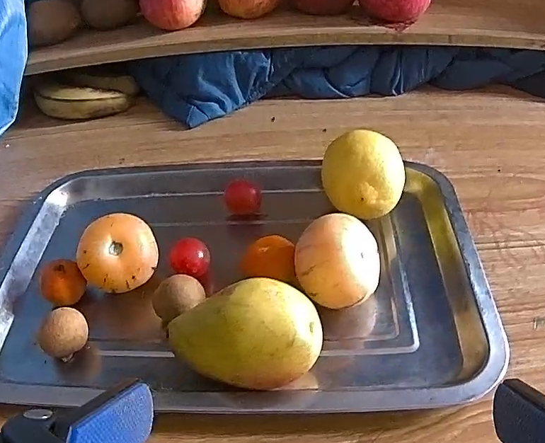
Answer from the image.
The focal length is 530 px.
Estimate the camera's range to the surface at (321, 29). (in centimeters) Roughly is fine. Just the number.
45

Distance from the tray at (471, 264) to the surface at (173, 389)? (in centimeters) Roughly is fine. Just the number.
18

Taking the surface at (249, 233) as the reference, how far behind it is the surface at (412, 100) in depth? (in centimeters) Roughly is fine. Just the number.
13

